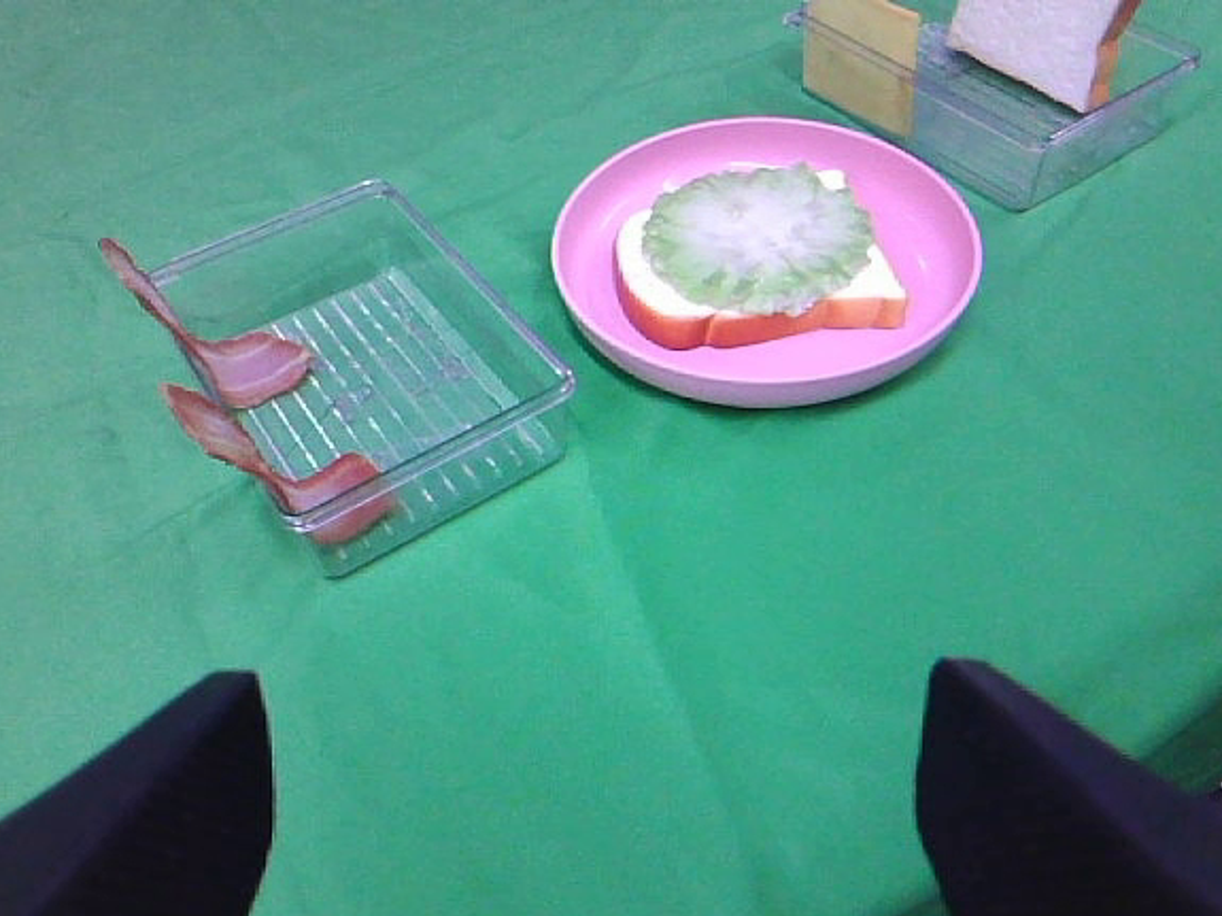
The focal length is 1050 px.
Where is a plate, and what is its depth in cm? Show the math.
Pixel: (923, 222)
Edge pixels: (553, 262), (980, 262)
Span in pixels = 980 − 553 = 427 px
Actual span ≈ 20.7 cm
Distance = focal length × actual span / span in pixels = 1050 × 20.7 / 427 = 50.9 cm
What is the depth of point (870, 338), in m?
0.510
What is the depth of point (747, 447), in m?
0.476
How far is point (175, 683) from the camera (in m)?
0.415
